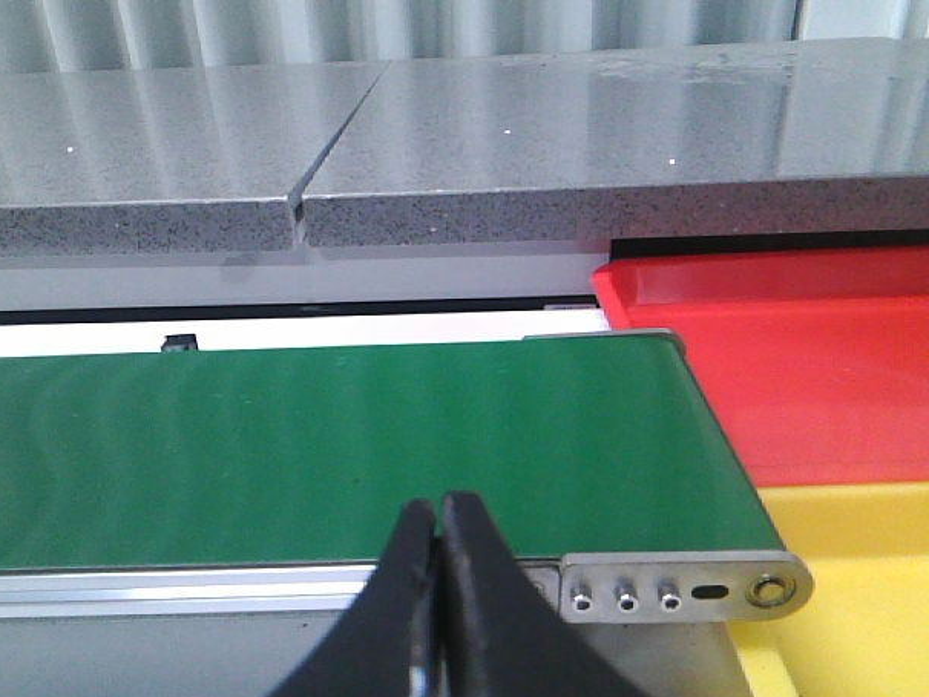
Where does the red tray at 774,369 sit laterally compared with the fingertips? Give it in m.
0.207 metres right.
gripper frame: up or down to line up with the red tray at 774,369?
Down.
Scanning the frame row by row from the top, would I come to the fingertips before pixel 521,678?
Yes.
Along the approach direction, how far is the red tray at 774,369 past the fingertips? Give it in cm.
34.3 centimetres.
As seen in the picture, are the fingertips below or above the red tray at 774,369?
Below.
